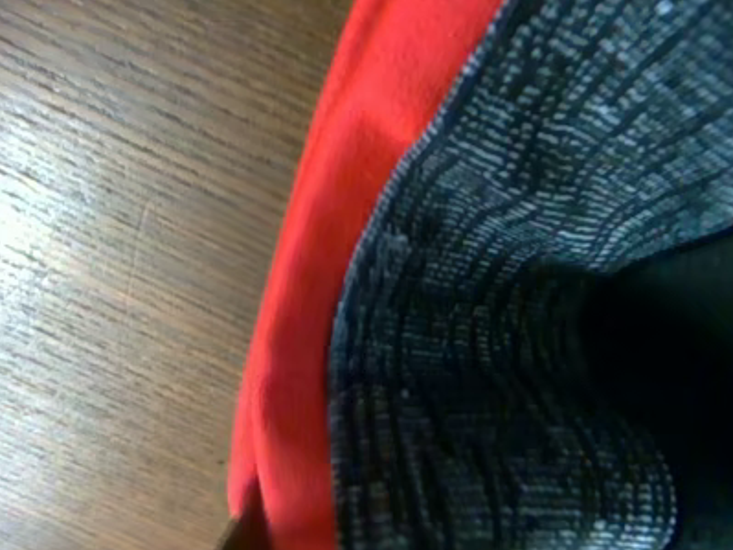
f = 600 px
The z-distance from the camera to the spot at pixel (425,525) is 7.1 centimetres.
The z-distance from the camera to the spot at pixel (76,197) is 10.0 centimetres.
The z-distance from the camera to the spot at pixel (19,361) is 11.9 centimetres.
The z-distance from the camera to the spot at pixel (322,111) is 8.5 centimetres.
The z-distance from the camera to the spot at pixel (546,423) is 9.2 centimetres.
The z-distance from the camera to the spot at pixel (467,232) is 8.6 centimetres.
